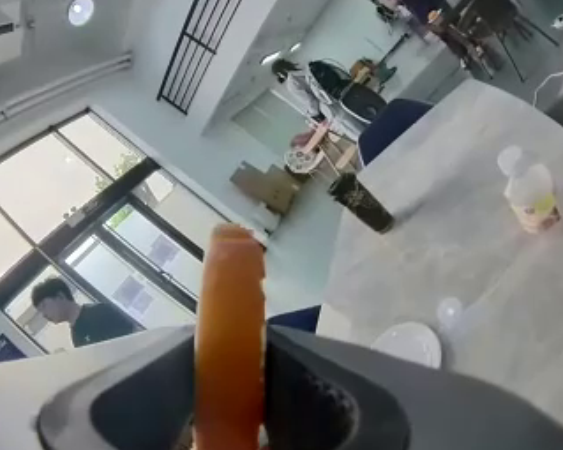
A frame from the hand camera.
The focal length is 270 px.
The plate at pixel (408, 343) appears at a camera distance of 17 inches.
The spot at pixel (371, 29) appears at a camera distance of 185 inches.
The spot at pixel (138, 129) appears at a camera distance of 166 inches.
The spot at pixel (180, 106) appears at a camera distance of 196 inches.
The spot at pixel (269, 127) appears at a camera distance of 235 inches.
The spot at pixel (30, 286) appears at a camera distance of 96 inches.
